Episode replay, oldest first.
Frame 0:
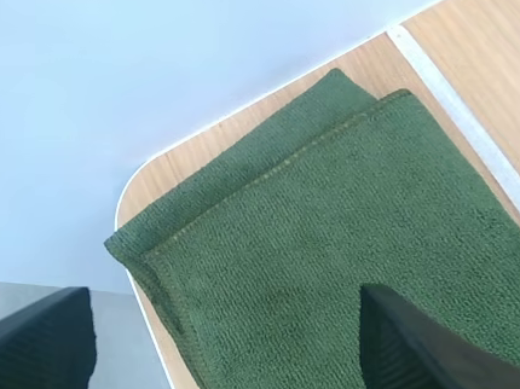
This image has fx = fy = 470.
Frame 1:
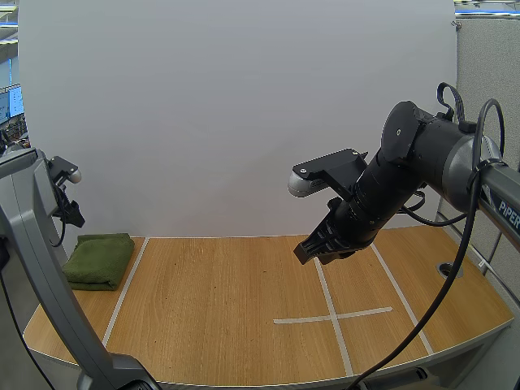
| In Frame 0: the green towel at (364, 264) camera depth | 23 centimeters |
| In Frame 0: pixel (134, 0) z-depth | 19 centimeters |
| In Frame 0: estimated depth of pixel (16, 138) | 23 centimeters |
